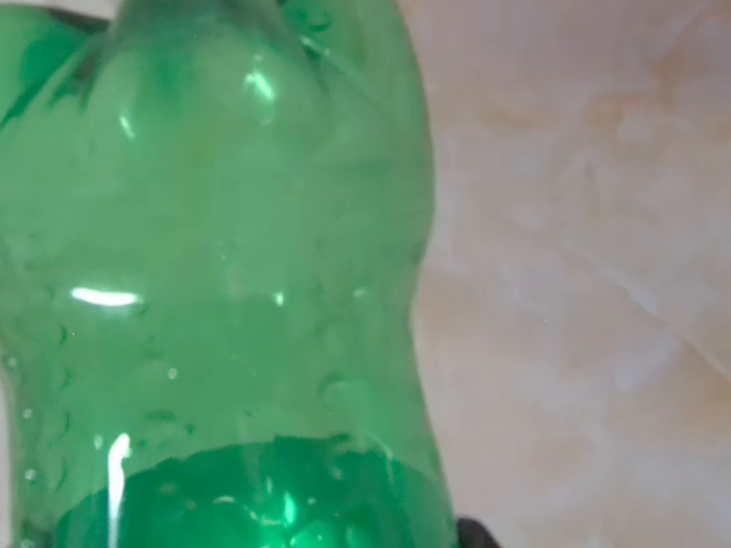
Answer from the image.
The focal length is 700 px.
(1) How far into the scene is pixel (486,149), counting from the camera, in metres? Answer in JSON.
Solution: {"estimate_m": 0.258}
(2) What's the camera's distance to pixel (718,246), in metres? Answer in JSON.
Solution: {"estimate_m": 0.259}
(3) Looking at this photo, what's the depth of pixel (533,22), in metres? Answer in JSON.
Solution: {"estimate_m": 0.259}
